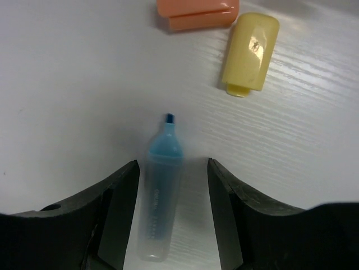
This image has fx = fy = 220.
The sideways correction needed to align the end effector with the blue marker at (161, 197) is 0.008 m left.
